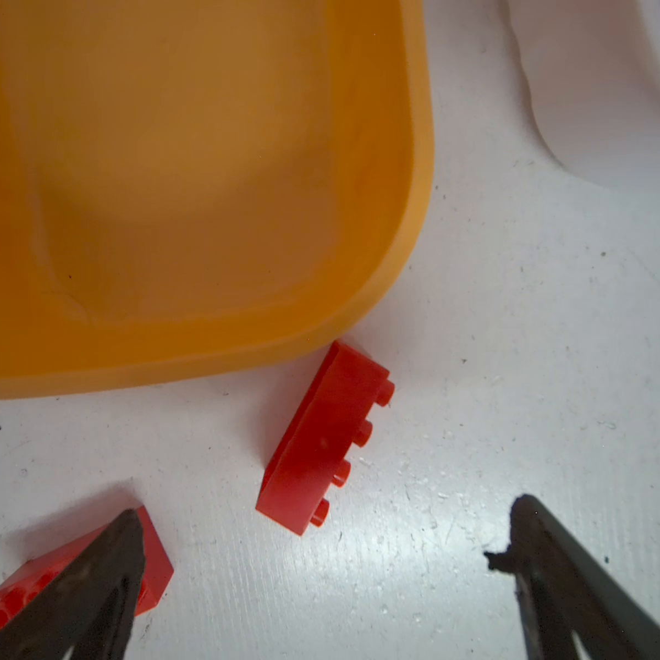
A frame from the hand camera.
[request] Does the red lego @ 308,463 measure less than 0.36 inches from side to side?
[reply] No
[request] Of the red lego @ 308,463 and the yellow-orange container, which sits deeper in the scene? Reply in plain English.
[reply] The yellow-orange container is the more distant one.
